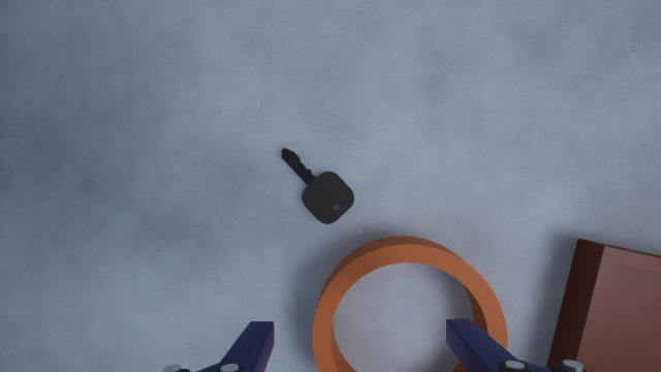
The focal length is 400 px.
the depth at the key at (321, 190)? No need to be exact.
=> about 21 centimeters
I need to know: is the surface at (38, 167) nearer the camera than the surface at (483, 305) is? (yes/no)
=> no
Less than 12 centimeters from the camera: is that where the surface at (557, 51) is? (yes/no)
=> no
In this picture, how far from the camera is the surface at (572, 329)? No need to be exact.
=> about 20 centimeters
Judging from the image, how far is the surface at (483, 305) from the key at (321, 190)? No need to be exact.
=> about 10 centimeters
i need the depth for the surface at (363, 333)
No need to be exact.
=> about 22 centimeters
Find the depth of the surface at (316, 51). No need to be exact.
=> about 21 centimeters
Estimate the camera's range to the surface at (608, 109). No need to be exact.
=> about 20 centimeters
